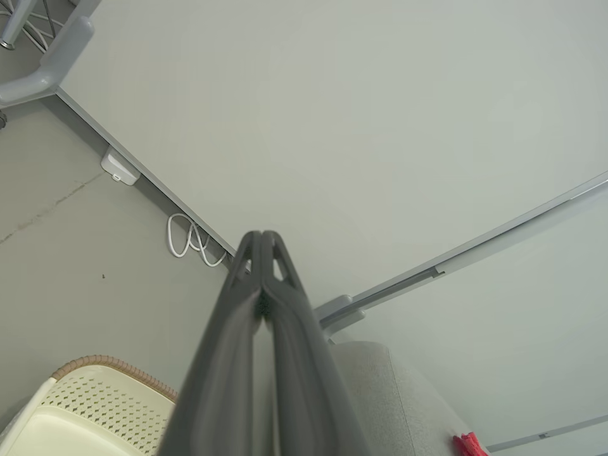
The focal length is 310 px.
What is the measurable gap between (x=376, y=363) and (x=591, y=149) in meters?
0.69

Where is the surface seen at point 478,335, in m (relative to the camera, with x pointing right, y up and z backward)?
(0.573, -0.354, -1.080)

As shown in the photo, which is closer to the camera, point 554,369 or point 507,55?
point 507,55

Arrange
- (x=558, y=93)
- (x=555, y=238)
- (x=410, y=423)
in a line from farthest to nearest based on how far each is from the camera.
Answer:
(x=555, y=238) > (x=558, y=93) > (x=410, y=423)

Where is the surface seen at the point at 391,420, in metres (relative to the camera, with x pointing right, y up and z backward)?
(0.156, -0.346, -0.576)

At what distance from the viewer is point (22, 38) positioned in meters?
0.70

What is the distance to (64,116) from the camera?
69.6 cm

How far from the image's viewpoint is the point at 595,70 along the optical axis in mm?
643

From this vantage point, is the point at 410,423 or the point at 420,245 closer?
the point at 410,423

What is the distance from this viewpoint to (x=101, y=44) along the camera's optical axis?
0.59 metres

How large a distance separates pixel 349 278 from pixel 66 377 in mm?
741

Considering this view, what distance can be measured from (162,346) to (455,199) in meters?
0.76

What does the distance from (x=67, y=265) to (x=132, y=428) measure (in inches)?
12.11

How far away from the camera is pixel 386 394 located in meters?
0.62

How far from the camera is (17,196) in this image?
50.7cm

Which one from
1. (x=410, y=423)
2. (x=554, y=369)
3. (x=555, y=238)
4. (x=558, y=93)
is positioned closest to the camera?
(x=410, y=423)

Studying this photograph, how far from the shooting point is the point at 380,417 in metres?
0.58

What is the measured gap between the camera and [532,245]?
87.7 cm

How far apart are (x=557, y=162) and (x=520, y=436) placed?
1344 mm

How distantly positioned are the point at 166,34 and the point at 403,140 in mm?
555

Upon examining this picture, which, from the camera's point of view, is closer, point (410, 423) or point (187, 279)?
point (410, 423)

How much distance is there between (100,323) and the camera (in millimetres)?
529

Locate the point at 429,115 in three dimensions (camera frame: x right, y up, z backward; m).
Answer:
(0.270, 0.244, -0.689)
